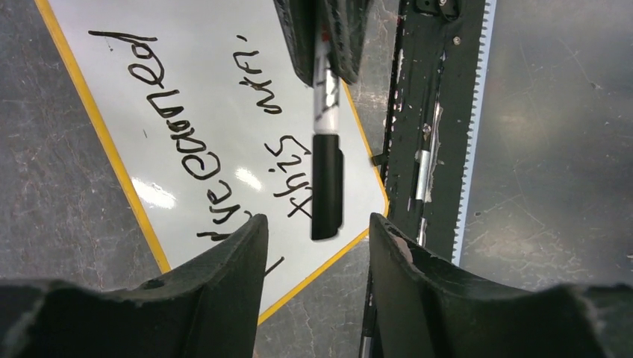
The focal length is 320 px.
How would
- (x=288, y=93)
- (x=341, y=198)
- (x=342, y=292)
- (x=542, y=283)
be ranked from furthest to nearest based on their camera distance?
1. (x=542, y=283)
2. (x=342, y=292)
3. (x=288, y=93)
4. (x=341, y=198)

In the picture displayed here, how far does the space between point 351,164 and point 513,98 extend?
268mm

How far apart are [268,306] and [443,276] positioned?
22.8cm

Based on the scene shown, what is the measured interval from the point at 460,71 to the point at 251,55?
0.966 ft

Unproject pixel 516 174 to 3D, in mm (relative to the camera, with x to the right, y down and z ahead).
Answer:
(285, -9, 470)

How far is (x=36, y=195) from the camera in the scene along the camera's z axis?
0.401 meters

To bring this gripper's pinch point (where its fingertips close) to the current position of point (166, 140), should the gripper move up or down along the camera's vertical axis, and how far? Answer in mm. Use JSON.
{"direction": "up", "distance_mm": 48}

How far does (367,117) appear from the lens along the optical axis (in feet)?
1.441

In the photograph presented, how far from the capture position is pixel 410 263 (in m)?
0.088

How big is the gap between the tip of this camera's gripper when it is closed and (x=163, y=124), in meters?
0.163

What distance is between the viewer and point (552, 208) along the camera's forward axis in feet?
1.580

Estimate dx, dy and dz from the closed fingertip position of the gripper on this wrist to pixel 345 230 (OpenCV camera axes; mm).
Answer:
(28, 38, 210)

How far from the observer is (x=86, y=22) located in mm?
220

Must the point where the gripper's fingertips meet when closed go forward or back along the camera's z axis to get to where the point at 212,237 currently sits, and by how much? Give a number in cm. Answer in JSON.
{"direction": "forward", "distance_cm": 10.6}

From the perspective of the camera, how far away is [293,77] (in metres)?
0.346

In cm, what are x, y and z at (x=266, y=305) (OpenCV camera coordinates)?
(-4.7, 10.8, 27.7)

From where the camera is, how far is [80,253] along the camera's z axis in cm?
41.3

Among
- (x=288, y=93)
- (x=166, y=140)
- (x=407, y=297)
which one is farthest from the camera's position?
(x=288, y=93)

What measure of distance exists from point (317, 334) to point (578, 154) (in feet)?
1.540

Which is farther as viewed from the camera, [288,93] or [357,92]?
[357,92]

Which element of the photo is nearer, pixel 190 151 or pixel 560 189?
pixel 190 151

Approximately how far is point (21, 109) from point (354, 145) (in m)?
0.410

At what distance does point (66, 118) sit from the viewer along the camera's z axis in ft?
1.303

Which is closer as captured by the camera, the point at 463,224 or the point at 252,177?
the point at 252,177

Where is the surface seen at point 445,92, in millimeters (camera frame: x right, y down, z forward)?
(172, -122, 446)

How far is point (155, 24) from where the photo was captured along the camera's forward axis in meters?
0.253

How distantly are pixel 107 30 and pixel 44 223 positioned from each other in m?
0.311
